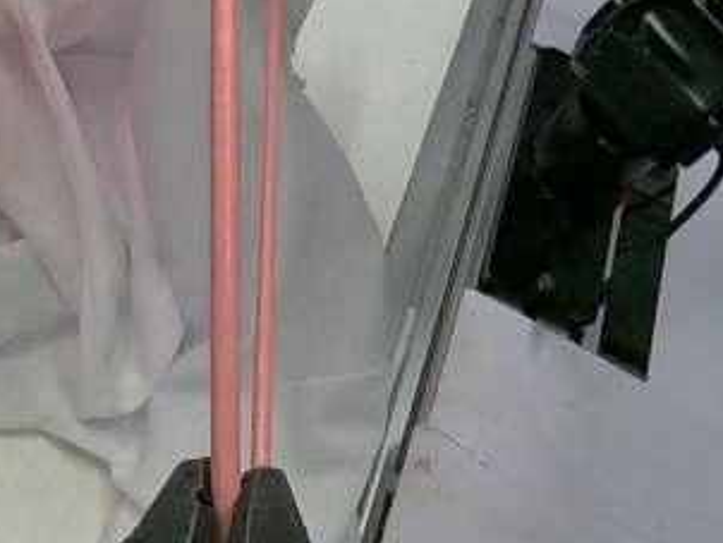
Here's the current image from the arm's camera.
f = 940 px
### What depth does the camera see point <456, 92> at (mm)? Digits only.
610

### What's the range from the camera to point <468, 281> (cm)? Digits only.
52.8

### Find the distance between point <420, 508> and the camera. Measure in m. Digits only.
0.446

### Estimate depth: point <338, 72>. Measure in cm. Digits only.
57.5

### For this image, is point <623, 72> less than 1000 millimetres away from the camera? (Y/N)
Y

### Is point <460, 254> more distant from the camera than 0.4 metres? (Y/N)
Y

